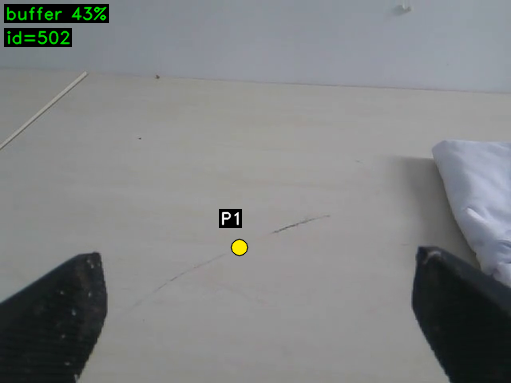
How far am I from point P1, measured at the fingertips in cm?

About 24.4 cm straight-line.

